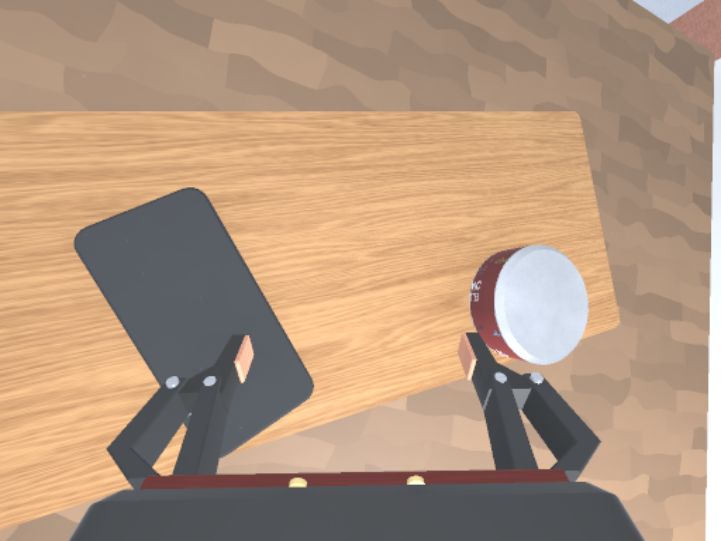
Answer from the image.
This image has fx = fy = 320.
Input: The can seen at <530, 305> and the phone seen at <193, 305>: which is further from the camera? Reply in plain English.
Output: Looks like the can.
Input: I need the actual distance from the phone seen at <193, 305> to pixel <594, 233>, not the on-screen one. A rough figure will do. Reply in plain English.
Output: Around 33 cm.
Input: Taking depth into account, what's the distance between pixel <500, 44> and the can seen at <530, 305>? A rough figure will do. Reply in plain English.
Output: Close to 23 cm.
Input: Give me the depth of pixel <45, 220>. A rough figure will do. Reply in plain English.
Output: 17 cm, roughly.
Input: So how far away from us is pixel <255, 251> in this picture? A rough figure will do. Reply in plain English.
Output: Estimated at 20 cm.
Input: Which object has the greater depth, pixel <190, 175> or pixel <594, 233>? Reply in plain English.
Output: Pixel <594, 233> is the farther one.
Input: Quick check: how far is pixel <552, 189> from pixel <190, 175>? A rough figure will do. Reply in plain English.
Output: approx 29 cm
